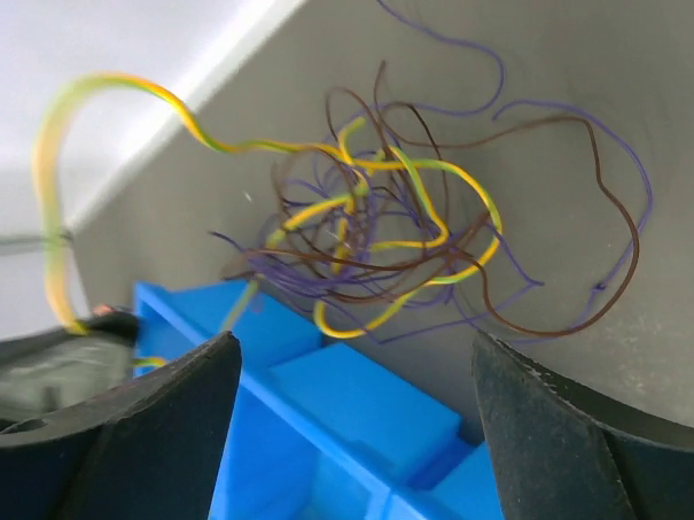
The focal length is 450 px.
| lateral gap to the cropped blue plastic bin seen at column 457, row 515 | 5.3 cm right |
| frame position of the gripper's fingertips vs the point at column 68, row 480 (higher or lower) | higher |
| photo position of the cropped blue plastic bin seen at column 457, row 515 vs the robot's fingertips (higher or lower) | lower |
